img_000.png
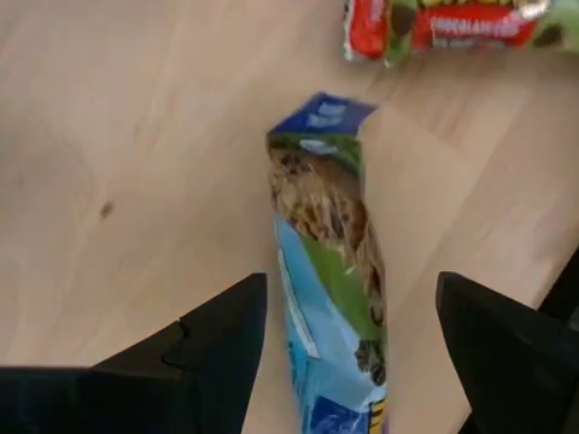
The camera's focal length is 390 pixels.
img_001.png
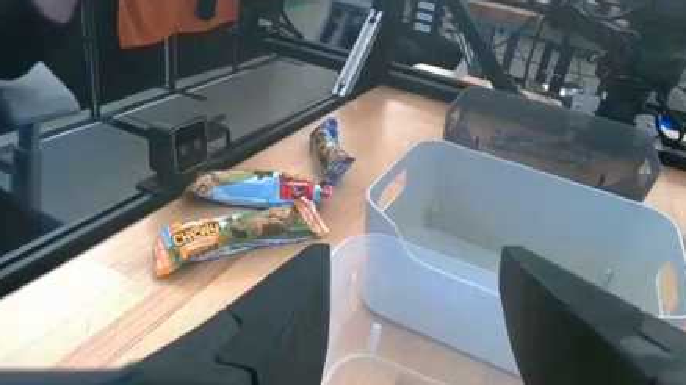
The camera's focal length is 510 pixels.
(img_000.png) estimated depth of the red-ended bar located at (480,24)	10.7 cm.
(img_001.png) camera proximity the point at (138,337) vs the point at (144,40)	The point at (138,337).
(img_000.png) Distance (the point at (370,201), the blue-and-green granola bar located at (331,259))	3.3 cm.
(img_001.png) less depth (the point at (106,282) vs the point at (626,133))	The point at (106,282).
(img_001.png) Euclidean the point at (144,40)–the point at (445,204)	229.9 cm.
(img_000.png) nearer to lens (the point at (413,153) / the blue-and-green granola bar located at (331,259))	The blue-and-green granola bar located at (331,259).
